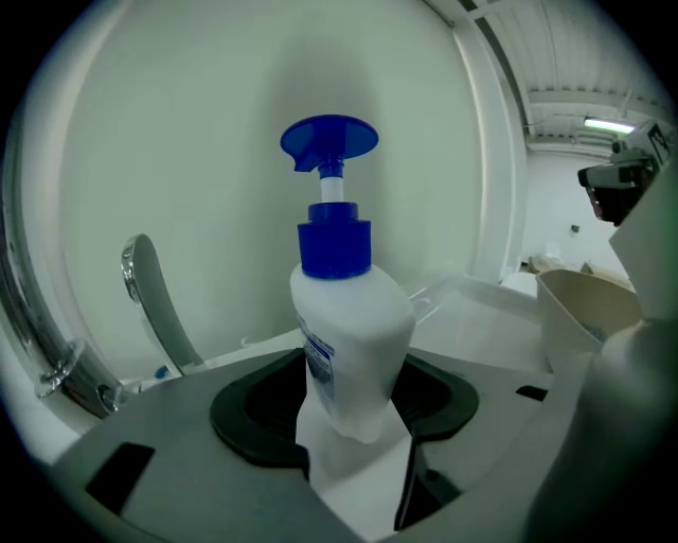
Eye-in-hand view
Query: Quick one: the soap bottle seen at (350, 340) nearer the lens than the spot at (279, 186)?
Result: yes
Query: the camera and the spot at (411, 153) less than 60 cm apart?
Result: yes
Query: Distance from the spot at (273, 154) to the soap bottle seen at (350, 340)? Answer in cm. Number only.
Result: 25.9
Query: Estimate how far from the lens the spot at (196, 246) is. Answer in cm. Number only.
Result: 17.1
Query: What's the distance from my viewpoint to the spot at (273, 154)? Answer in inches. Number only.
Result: 7.6
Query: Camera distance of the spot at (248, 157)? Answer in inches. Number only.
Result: 6.9
